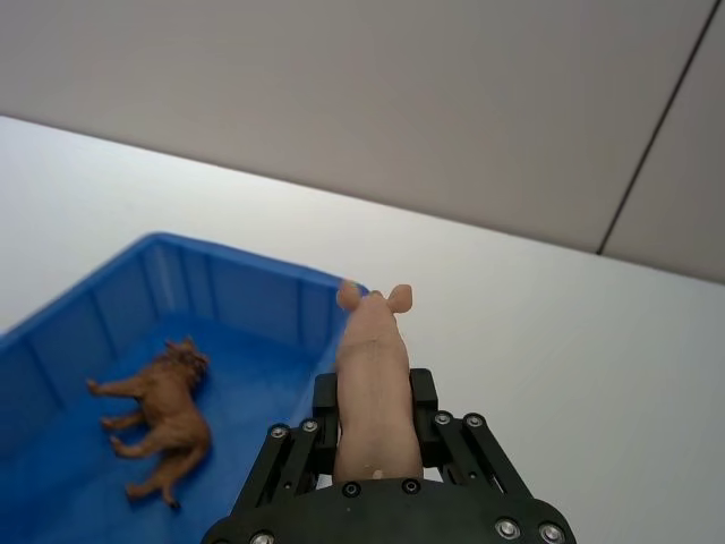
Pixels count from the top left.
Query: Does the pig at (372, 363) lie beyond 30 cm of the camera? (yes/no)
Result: No.
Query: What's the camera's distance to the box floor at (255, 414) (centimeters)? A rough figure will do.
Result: Close to 30 cm.
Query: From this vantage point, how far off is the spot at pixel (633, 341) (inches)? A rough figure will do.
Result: 15 in or so.
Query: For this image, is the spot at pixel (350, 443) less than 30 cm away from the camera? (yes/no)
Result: Yes.
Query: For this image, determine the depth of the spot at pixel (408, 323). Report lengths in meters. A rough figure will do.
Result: 0.38 m or so.
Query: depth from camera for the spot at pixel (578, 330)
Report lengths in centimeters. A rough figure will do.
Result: The camera is 39 cm from the spot at pixel (578, 330).
